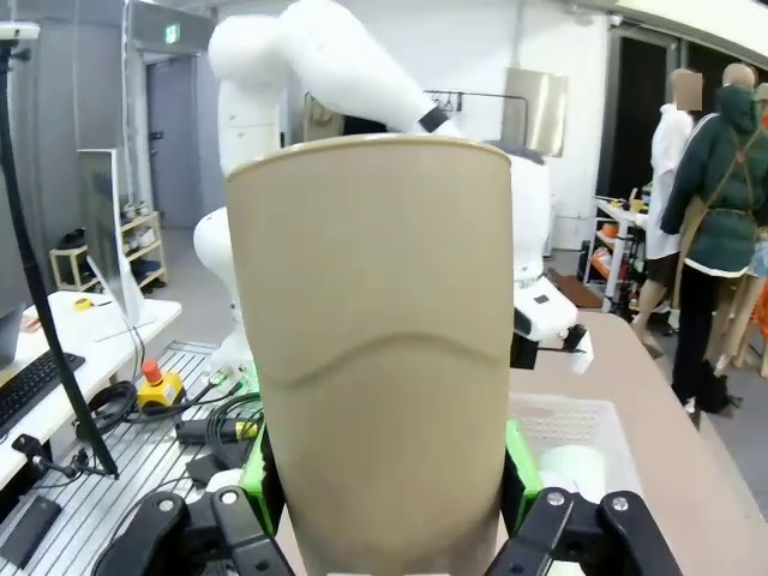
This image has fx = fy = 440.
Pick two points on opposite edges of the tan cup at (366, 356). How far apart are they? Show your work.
Physical size ≈ 5.7 cm
Edge pixels: (256, 358), (508, 354)
Size in the image = √((508 - 256)² + (358 - 354)²) = 252 px
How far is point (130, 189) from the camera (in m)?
2.900
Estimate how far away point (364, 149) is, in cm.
7.3
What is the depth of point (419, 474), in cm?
8.9
